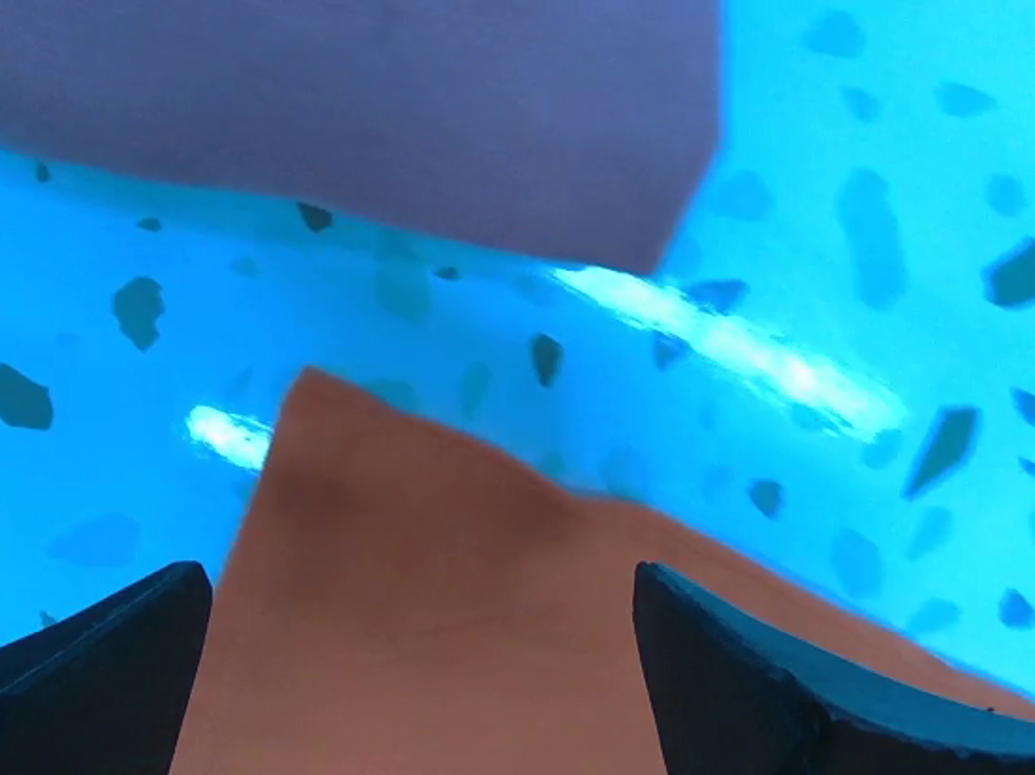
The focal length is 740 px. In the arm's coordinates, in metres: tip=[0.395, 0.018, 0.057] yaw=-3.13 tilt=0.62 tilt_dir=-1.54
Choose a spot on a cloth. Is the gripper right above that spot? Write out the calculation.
Cloth: at (535, 126)
Going straight down, the gripper lands at: (426, 518)
Offset right in the picture: about 0.019 m
Offset up in the picture: about 0.080 m
Picture right, in the arm's axes = (cos(yaw), sin(yaw)) = (cos(-3.13), sin(-3.13)) = (-1.000, -0.012)
Picture up, in the arm's axes = (-sin(yaw), cos(yaw)) = (0.012, -1.000)
Move = offset right * picture right + offset up * picture up = 0.019 * (-1.000, -0.012) + 0.080 * (0.012, -1.000) = (-0.018, -0.080) m
Goal = tip + move = (0.395, 0.018) + (-0.018, -0.080) = (0.377, -0.062) m
Length of the move = sqrt((-0.018)^2 + (-0.080)^2) = 0.082 m
Lined up (within 0.02 m)? 0.082 >= 0.02, so no
